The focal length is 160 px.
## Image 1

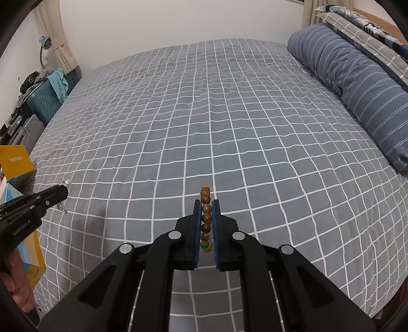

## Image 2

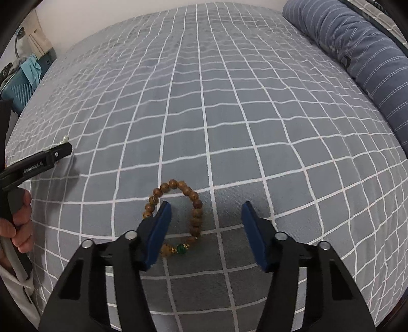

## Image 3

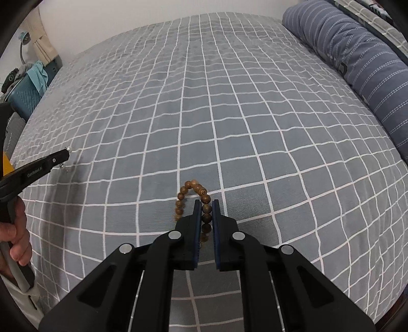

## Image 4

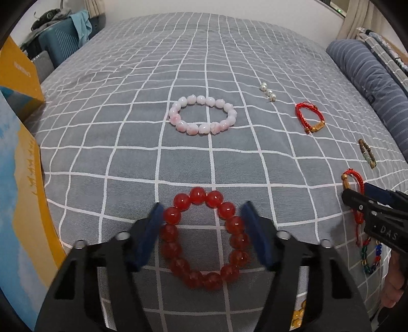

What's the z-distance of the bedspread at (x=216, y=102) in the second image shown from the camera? around 19.8 centimeters
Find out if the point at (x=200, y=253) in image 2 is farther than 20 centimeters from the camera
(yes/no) no
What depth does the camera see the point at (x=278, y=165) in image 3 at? around 18.1 centimeters
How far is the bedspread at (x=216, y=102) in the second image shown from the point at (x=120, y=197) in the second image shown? around 16.5 centimeters
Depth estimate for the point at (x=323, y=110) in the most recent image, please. around 22.4 centimeters
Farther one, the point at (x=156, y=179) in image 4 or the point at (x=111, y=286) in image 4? the point at (x=156, y=179) in image 4
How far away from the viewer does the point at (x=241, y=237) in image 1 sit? around 7.7 centimeters
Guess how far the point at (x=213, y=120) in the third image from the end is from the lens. around 18.1 centimeters
